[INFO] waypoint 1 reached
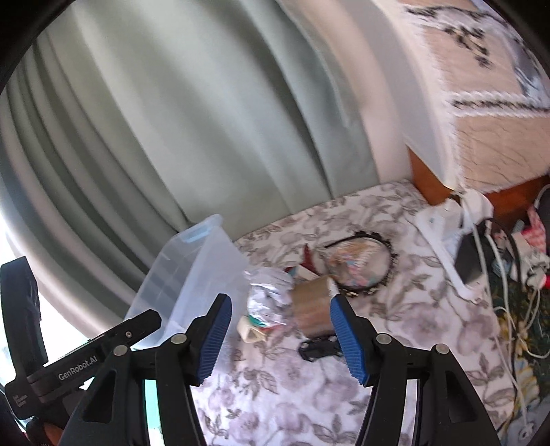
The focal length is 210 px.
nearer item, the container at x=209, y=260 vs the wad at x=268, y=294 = wad
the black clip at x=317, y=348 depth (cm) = 26.5
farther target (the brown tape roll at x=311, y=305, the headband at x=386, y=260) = headband
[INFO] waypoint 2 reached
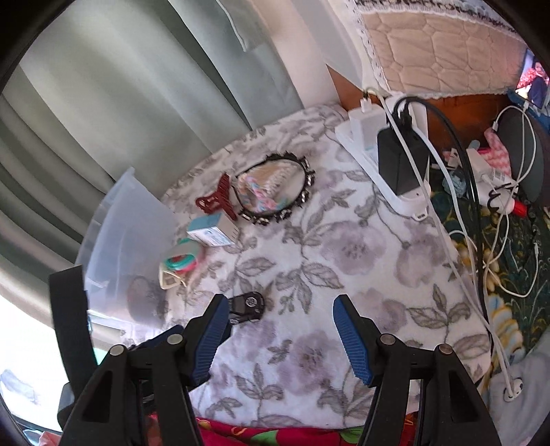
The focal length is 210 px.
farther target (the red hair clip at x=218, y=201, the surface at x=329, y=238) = red hair clip at x=218, y=201
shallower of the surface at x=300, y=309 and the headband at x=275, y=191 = surface at x=300, y=309
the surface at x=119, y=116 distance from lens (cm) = 28.9
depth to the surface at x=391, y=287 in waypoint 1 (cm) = 28.7
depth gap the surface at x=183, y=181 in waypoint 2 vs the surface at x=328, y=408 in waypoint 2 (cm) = 35.5
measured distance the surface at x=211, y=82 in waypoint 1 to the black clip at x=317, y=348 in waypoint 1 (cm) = 49.5
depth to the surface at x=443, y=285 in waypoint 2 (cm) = 15.4
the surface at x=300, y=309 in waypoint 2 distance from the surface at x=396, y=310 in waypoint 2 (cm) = 10.0
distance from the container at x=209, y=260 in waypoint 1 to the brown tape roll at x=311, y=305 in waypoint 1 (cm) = 19.2
